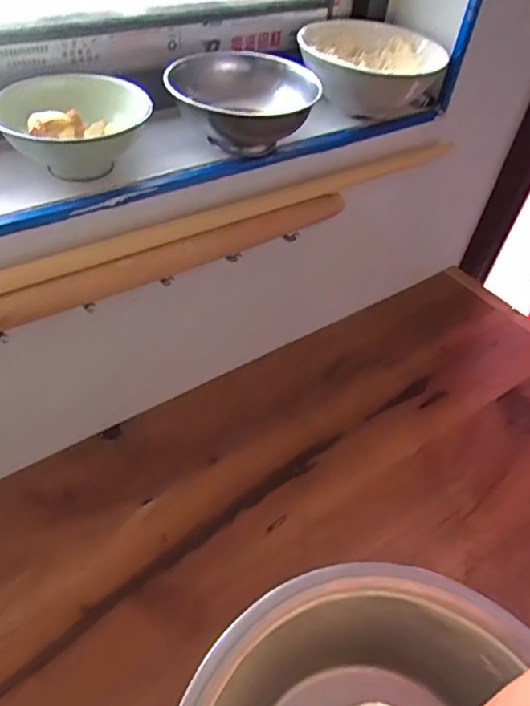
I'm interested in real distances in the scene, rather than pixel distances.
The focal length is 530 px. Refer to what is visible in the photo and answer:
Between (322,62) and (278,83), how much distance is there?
0.060m

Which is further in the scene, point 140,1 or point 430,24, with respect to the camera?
point 140,1

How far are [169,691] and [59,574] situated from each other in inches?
6.24

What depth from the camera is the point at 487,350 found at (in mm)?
810

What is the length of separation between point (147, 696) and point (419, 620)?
249 mm

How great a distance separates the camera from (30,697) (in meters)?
0.461

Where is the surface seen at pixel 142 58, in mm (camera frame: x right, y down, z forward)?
(-125, -300, 540)

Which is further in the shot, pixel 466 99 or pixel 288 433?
pixel 466 99

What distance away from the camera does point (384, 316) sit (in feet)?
2.589

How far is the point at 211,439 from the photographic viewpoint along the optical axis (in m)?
0.677

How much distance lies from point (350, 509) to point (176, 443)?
22.8 cm

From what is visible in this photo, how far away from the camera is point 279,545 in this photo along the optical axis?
565 mm

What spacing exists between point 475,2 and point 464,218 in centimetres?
49.7

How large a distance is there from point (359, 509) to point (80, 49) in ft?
1.834

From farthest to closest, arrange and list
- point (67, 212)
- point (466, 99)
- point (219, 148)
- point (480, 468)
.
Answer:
point (466, 99) > point (480, 468) > point (219, 148) > point (67, 212)

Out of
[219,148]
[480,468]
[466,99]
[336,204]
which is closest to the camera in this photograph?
[219,148]

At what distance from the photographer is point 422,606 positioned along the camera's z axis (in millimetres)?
456

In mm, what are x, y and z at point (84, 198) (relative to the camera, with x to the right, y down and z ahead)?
(-154, -132, 451)

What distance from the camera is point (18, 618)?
0.505 metres

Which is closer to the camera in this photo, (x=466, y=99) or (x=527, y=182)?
(x=466, y=99)

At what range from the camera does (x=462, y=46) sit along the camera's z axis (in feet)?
2.036

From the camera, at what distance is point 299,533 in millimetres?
573

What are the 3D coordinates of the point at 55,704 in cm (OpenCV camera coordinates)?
(-18.1, 30.5, 45.8)
